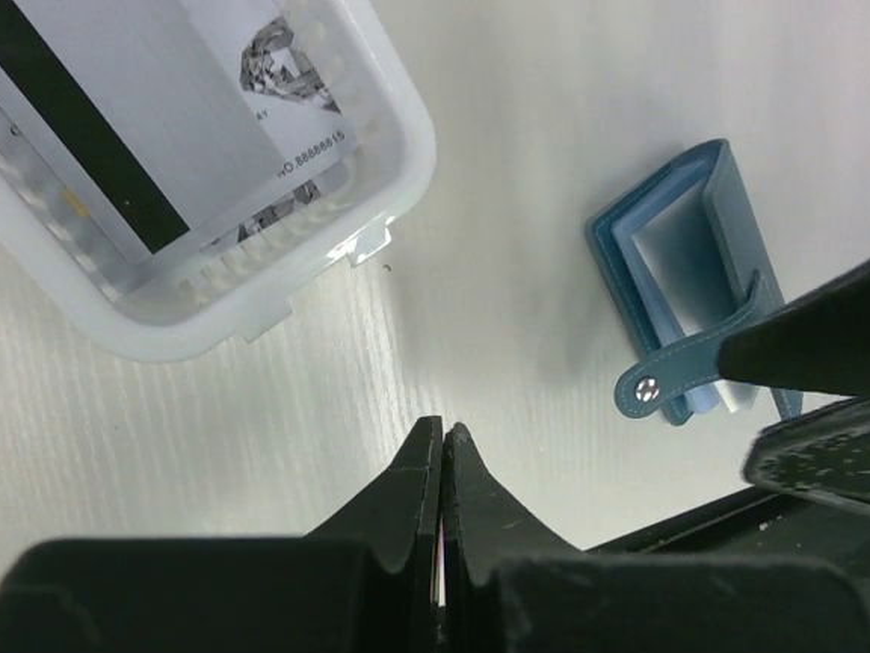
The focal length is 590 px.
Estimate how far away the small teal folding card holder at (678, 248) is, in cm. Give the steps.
True span ≈ 10.6 cm
Opposite edges: (651, 176), (714, 405)
Apparent span = √((714 − 651)² + (405 − 176)²) = 238 px
Depth = focal length × true span ÷ apparent span = 590 × 10.6 ÷ 238 = 26.3 cm
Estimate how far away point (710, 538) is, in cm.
29.1
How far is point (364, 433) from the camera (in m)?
0.208
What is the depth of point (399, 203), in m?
0.164
